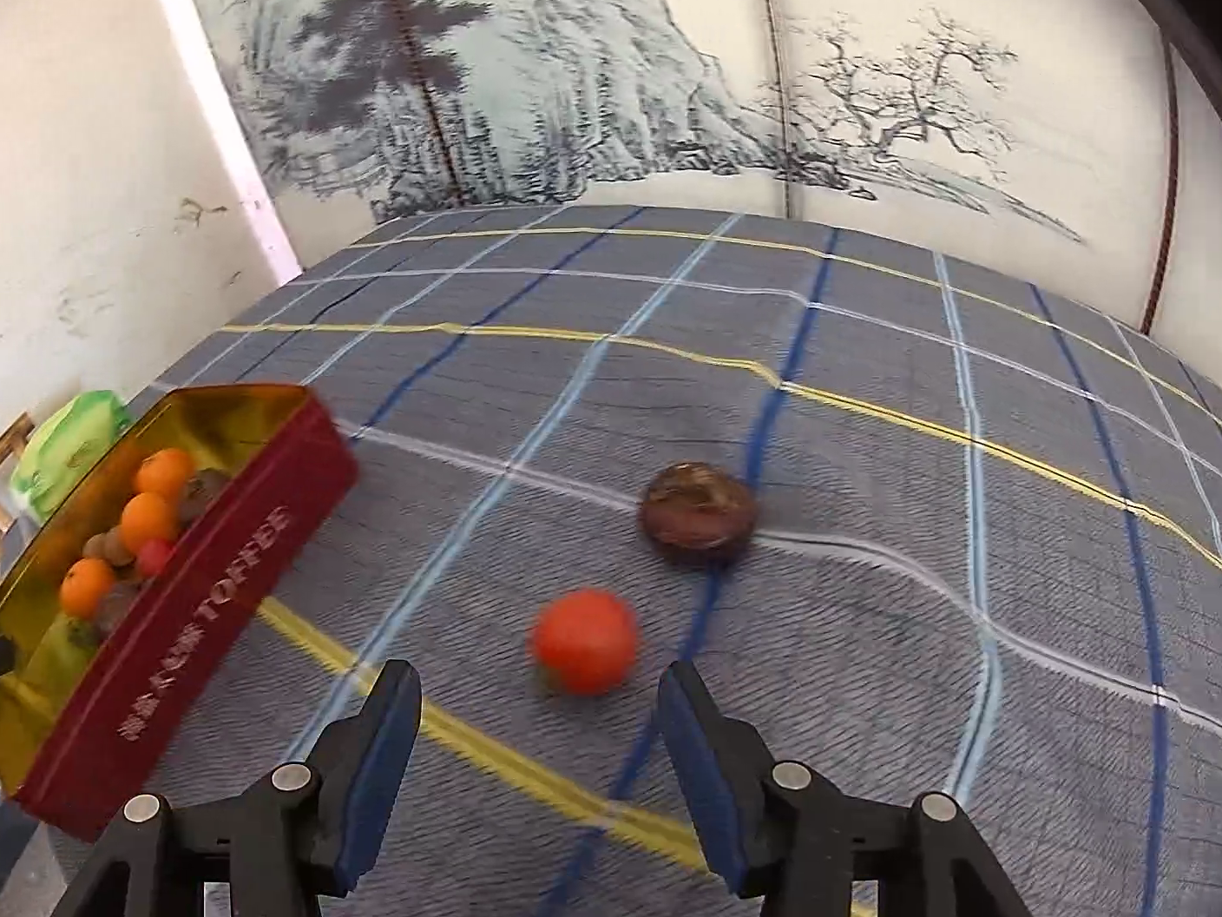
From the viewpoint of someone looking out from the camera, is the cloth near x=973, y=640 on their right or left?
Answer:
Right
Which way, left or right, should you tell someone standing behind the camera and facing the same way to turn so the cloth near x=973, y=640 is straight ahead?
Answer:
Right
